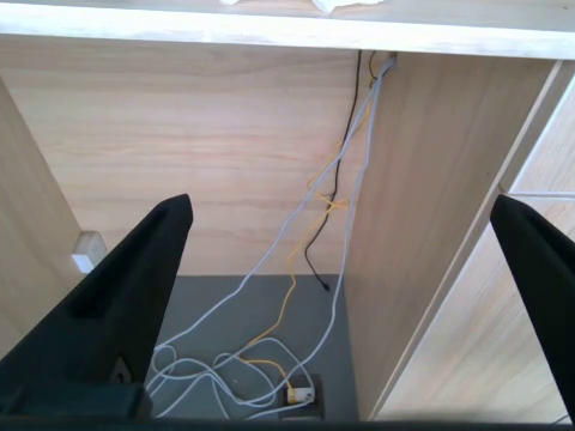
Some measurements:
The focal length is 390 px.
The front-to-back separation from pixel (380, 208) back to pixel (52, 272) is 0.18 m.
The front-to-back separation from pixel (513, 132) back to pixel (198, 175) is 0.66 m.
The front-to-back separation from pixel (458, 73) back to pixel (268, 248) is 0.74 m.
